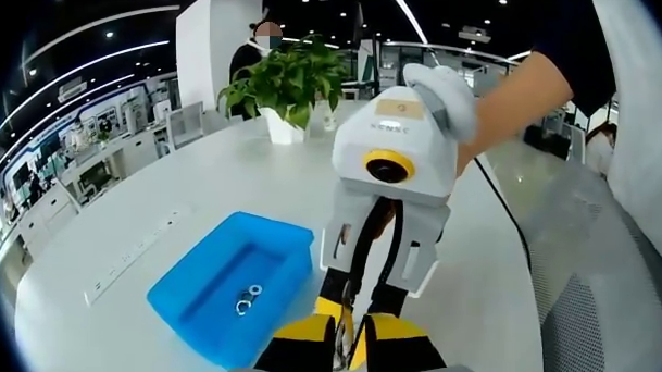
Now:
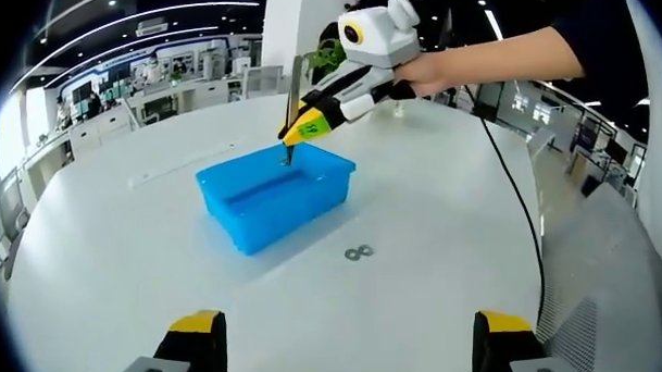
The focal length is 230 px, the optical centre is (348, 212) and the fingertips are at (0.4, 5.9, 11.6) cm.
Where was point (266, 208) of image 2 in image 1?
[233, 316]
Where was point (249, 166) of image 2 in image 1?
[197, 262]
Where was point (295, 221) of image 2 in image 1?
[271, 320]
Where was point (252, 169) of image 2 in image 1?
[202, 263]
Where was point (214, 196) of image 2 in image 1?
[171, 316]
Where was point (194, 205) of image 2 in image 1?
[157, 319]
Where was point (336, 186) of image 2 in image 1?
[301, 263]
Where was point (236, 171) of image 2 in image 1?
[186, 273]
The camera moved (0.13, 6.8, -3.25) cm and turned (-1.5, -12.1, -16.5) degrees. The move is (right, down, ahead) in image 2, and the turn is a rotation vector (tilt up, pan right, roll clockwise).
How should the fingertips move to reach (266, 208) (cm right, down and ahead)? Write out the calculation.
Same point in image 1: (233, 316)
Lens distortion: too large to triangulate
Depth by eye ≈ 19.8 cm
Right of the camera ≈ -7.3 cm
Down from the camera ≈ -0.4 cm
From the fingertips = (right, down, depth) − fingertips = (-7.3, -0.4, 19.8) − (0.4, 5.9, 11.6) = (-7.7, -6.3, 8.2) cm
Is that point where the fingertips would close? no
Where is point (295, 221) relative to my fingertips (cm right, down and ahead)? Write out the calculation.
Same point in image 1: (271, 320)
Lens distortion: too large to triangulate
Depth by eye ≈ 24.1 cm
Right of the camera ≈ -5.7 cm
Down from the camera ≈ 1.0 cm
From the fingertips = (right, down, depth) − fingertips = (-5.7, 1.0, 24.1) − (0.4, 5.9, 11.6) = (-6.1, -4.9, 12.5) cm
Is that point where the fingertips would close? no
